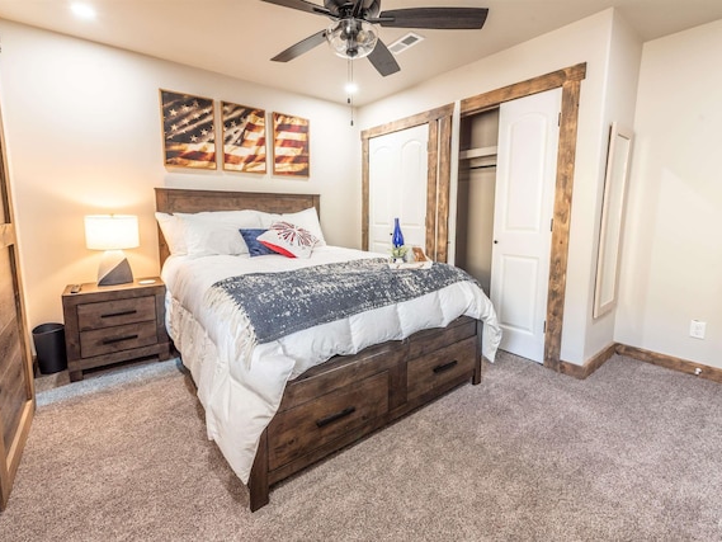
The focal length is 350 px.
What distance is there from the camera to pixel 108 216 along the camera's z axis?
2662mm

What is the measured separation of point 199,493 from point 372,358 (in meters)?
0.95

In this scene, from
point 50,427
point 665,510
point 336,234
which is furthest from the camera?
point 336,234

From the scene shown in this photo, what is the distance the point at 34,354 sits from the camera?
263 cm

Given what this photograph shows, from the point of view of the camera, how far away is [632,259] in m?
2.95

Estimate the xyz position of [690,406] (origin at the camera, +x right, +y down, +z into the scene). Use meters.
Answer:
(2.06, 0.85, 2.24)

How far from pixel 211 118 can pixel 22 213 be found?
1656mm

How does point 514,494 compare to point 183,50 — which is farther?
point 183,50

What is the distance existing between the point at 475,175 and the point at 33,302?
4058 mm

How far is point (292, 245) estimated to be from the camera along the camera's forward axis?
115 inches

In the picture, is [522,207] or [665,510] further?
[522,207]

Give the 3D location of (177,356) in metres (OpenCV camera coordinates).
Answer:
(-1.54, 0.71, 2.93)

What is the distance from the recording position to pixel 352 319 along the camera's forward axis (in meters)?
1.72

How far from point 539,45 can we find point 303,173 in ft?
8.06

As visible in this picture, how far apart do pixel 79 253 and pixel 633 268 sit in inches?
178

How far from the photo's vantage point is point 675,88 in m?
2.63

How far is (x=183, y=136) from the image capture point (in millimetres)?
3170

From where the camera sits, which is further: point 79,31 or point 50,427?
point 79,31

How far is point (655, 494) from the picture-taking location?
153 cm

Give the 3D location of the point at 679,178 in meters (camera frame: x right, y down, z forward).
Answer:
(2.37, -0.69, 2.67)

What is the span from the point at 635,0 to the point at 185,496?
3632 mm

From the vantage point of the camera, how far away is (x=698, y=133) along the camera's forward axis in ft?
8.42

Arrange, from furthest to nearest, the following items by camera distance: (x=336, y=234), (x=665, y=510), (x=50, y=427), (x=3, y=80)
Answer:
(x=336, y=234) > (x=3, y=80) > (x=50, y=427) > (x=665, y=510)
